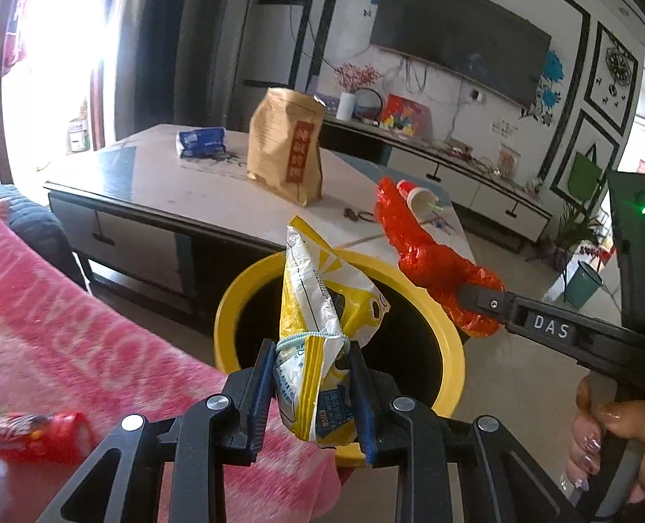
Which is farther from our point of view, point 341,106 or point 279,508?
point 341,106

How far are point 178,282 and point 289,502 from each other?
2.153 feet

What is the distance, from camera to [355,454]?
0.180 m

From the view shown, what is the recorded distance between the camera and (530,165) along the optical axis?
172.2 centimetres

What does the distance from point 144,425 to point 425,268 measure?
188 millimetres

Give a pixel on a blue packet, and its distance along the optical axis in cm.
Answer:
(202,142), 79.2 cm

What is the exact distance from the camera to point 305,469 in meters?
0.131

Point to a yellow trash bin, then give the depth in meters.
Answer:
(239,295), 0.295 meters

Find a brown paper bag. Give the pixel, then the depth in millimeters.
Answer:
[287,146], 568 millimeters

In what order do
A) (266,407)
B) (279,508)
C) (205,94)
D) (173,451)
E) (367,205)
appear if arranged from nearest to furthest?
(173,451) < (266,407) < (279,508) < (367,205) < (205,94)

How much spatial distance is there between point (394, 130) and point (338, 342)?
2.010m

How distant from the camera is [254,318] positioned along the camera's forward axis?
1.033 feet

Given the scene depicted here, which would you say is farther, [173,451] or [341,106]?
[341,106]

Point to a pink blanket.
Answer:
(56,326)

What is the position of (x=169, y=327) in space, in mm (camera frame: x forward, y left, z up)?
(788, 479, -203)

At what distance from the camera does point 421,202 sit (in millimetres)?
736

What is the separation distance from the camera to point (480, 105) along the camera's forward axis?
5.312 feet

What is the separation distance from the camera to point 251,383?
85 millimetres

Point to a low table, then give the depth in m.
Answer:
[202,192], 0.619 m

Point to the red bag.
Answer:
(433, 262)

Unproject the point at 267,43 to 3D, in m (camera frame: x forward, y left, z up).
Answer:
(1.700, 0.401, 1.696)

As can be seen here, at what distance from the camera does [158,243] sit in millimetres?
592

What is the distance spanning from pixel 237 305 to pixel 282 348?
0.194 metres
